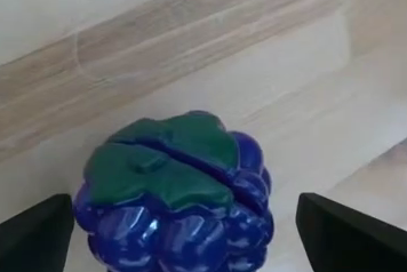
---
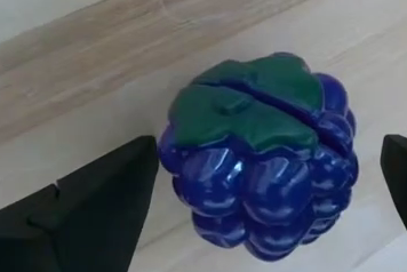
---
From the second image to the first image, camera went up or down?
up
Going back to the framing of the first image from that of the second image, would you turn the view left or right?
right
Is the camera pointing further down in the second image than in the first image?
yes
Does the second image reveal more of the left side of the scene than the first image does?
yes
